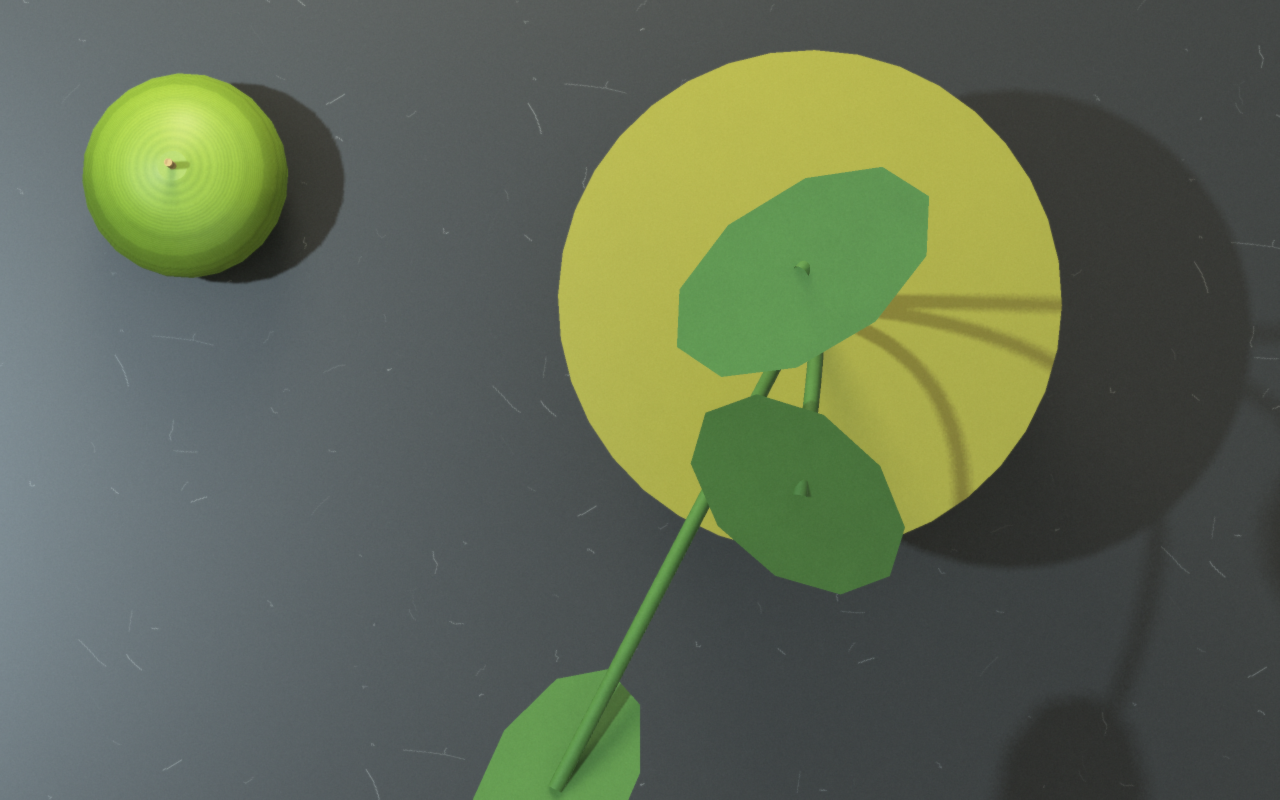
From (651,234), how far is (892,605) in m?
0.191

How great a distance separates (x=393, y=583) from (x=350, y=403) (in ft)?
0.202

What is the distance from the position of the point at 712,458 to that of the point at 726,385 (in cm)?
19.6

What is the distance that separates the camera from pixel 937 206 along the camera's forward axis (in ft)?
3.576

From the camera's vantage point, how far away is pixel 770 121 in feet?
3.582

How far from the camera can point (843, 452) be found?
904 mm

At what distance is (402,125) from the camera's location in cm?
122.8

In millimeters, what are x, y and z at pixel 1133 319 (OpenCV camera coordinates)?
(164, -27, 1222)

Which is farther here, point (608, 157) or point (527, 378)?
point (527, 378)

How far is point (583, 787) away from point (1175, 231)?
1.271ft

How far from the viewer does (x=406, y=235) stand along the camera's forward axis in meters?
1.226

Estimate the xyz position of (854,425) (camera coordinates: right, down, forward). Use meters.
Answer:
(0.063, 0.008, 1.087)

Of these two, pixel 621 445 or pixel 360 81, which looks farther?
pixel 360 81

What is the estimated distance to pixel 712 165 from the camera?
42.97 inches

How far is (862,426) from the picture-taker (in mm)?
1087

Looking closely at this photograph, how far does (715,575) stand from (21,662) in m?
0.232

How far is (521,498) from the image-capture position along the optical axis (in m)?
1.222

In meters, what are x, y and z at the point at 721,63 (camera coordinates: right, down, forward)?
(0.027, -0.112, 1.227)

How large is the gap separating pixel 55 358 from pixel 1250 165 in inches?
15.84

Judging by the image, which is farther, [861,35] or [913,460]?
[861,35]

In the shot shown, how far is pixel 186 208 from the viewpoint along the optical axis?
45.99 inches
